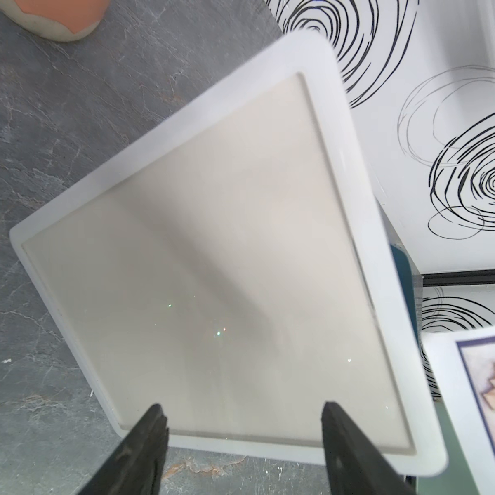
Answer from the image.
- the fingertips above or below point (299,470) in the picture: Above.
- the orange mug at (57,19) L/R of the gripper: Left.
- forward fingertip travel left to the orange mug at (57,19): 18.4 cm.
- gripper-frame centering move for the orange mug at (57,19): Left 13.3 cm, up 13.7 cm.
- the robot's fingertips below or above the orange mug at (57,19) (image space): Below.
